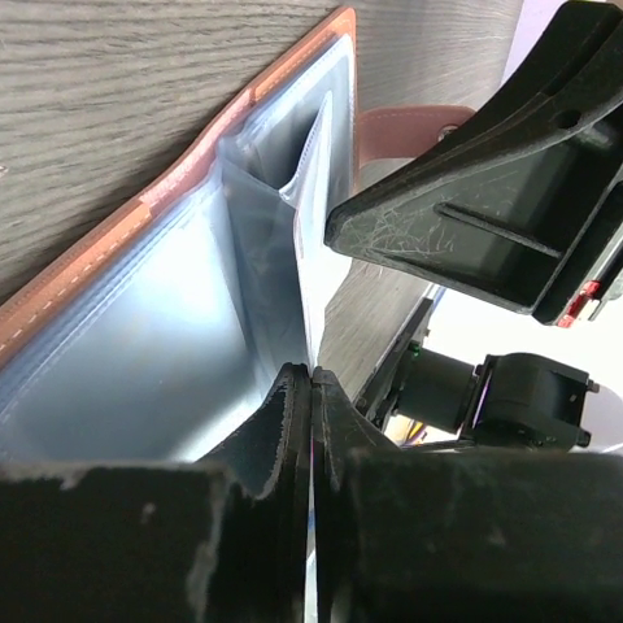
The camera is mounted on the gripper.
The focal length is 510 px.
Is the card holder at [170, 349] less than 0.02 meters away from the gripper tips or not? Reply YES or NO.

NO

